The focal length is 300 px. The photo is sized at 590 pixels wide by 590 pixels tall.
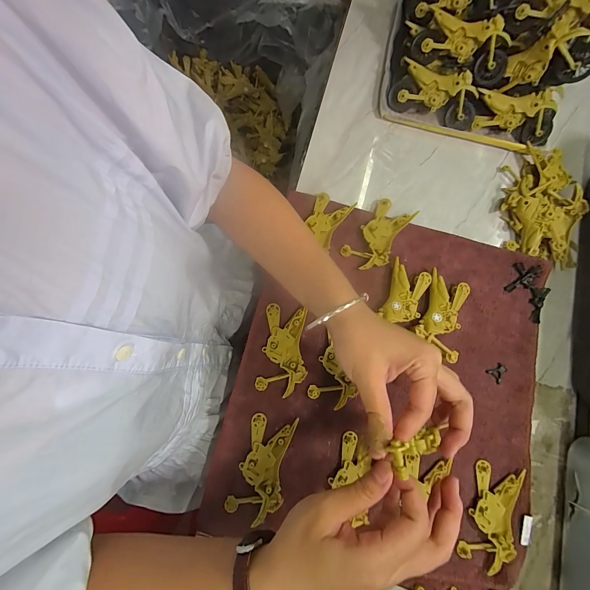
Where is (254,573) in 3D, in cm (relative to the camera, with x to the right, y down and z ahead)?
(-2.8, 19.0, 20.6)

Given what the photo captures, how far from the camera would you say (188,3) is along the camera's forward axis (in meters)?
0.62

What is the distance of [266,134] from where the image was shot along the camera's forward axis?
2.460ft

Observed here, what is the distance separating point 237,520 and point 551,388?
388 mm

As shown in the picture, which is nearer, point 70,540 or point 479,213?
point 70,540

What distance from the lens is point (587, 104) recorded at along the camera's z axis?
426mm

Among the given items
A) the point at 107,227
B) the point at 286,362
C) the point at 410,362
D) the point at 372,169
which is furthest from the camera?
the point at 372,169

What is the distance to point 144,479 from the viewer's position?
1.173 feet

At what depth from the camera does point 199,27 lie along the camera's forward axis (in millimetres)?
662

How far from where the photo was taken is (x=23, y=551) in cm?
17.5

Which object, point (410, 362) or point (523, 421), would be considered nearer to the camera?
point (410, 362)

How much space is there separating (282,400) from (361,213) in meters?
0.25

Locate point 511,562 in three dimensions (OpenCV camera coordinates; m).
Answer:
(0.220, 0.271, 0.307)

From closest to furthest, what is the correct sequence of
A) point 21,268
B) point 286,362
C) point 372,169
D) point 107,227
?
1. point 21,268
2. point 107,227
3. point 286,362
4. point 372,169

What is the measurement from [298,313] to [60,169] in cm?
24.5

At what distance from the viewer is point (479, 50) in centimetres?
37.8

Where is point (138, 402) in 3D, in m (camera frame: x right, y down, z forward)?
(-0.115, 0.079, 0.222)

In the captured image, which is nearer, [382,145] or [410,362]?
[410,362]

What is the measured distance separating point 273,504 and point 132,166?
1.078ft

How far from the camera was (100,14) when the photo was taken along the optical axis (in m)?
0.17

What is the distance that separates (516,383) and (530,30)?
1.365ft

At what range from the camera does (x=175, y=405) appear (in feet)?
0.94

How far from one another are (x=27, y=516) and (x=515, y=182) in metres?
0.57
